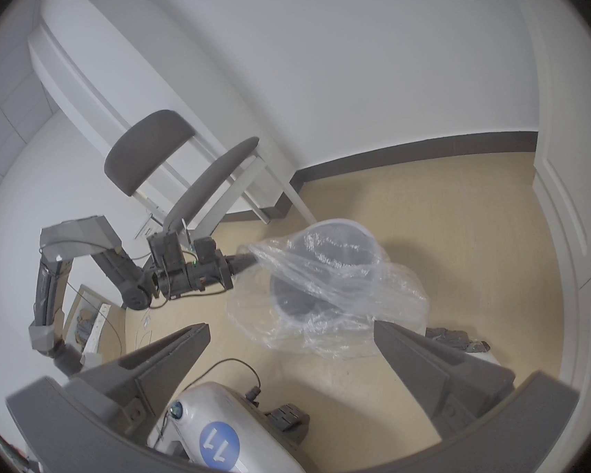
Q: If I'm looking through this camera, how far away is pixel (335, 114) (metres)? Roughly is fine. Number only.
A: 0.65
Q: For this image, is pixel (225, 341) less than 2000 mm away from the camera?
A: Yes.
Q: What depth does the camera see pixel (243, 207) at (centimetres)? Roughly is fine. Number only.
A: 105
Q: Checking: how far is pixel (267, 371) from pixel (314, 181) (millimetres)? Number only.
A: 940
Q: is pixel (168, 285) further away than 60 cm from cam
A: No.
